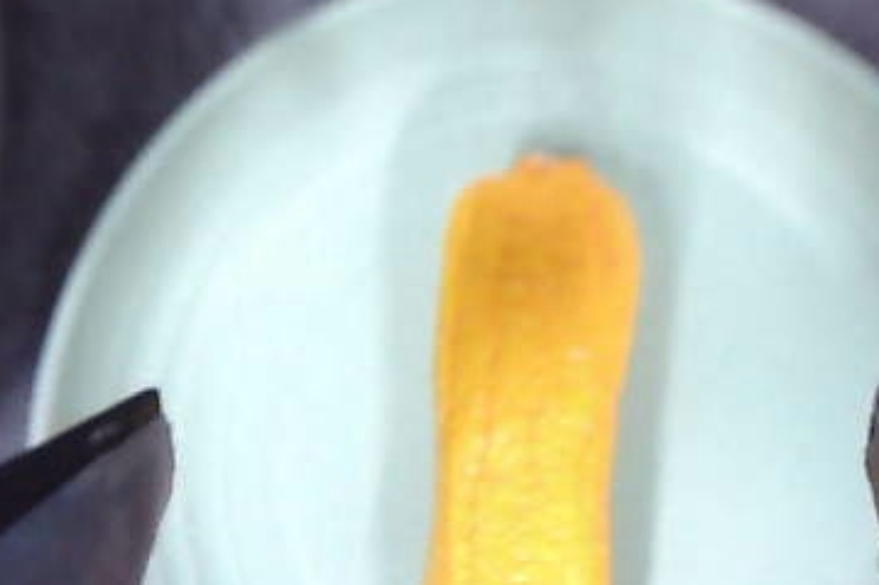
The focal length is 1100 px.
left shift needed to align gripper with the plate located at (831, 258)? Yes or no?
no
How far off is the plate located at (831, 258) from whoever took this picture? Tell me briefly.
Looks like 235 mm.
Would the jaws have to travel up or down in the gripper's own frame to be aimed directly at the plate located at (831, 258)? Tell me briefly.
Move down.
